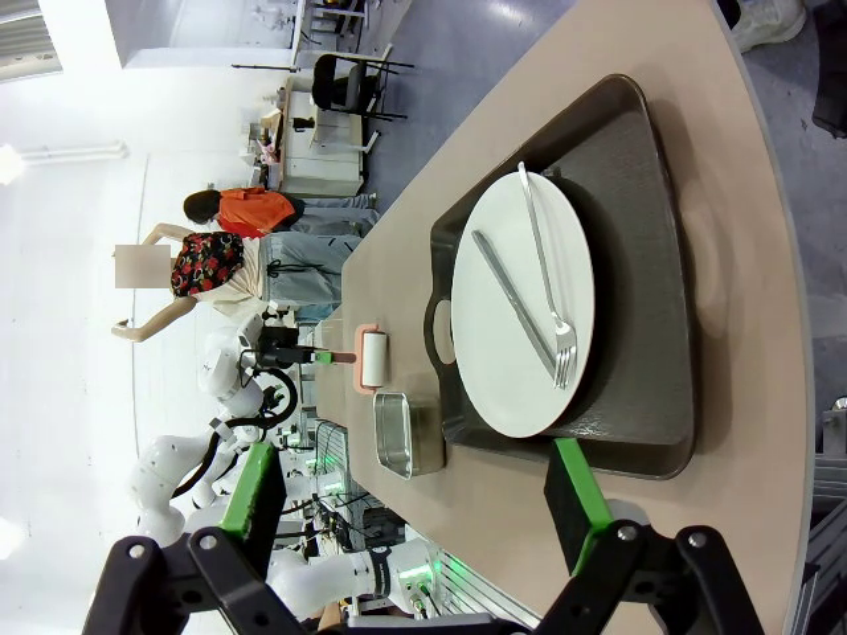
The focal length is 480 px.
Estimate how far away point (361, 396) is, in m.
1.12
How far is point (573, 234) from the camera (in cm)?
37.1
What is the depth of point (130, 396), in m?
4.08
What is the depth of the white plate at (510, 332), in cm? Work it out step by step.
Real size ≈ 23.3 cm
Edges: (523, 193), (523, 437)
Apparent size = 437 - 193 = 244 px
Distance from the camera = focal length × real size / apparent size = 480 × 23.3 / 244 = 45.8 cm
